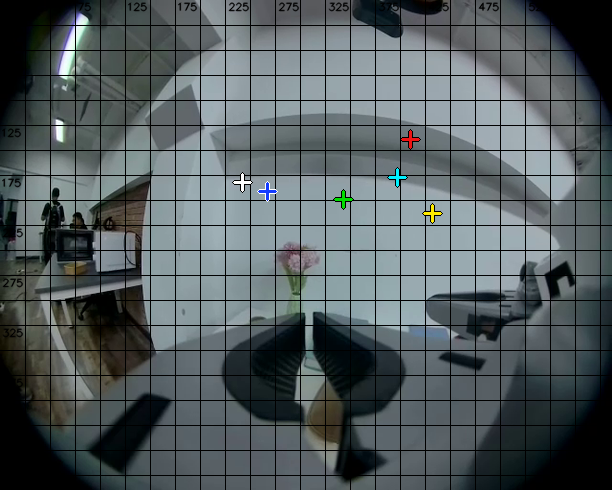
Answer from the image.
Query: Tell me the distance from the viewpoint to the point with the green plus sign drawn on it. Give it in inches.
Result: 19.9 in
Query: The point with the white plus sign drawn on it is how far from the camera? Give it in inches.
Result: 22.5 in
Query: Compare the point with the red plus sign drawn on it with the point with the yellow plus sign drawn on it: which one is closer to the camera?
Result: The point with the red plus sign drawn on it
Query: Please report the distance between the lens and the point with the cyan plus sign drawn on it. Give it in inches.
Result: 18.4 in
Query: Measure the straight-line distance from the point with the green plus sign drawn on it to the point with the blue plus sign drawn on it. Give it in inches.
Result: 11.8 in
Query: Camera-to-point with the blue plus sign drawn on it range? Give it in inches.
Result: 21.8 in
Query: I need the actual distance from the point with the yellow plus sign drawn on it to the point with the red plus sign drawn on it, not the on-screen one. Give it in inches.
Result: 11.3 in
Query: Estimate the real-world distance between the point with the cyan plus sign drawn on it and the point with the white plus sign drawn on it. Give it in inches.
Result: 25.0 in
